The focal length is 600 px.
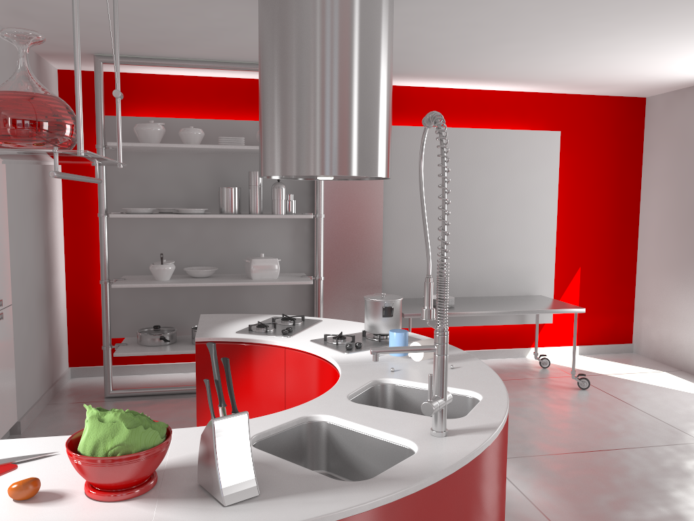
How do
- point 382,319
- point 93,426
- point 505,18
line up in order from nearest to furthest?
point 93,426 → point 382,319 → point 505,18

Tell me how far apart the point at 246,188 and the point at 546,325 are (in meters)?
3.28

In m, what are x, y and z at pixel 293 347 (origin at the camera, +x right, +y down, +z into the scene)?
(-0.25, 0.40, 2.78)

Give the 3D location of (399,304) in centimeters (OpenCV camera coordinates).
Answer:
(25, 21, 284)

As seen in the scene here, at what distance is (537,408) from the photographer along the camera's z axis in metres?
4.54

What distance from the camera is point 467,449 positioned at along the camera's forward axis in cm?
161

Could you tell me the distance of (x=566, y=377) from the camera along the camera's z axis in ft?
17.5

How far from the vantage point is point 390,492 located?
137cm

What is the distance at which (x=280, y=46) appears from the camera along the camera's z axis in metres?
2.65

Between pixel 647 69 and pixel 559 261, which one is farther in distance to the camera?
pixel 559 261

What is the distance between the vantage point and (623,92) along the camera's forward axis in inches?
227

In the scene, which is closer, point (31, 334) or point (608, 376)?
point (31, 334)

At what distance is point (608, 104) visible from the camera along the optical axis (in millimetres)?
5951

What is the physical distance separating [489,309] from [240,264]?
2097 mm

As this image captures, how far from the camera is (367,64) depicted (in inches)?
105

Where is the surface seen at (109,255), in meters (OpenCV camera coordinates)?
(-1.93, -0.04, 4.89)

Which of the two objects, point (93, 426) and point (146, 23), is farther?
point (146, 23)

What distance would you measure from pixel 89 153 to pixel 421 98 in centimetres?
477

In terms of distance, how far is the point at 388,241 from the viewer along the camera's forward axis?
534cm

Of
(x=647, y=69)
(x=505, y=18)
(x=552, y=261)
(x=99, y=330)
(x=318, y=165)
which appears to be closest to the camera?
(x=318, y=165)

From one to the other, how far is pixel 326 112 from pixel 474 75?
9.37 feet

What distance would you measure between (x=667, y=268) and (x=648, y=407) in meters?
1.76

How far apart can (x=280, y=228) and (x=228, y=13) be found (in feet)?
6.74
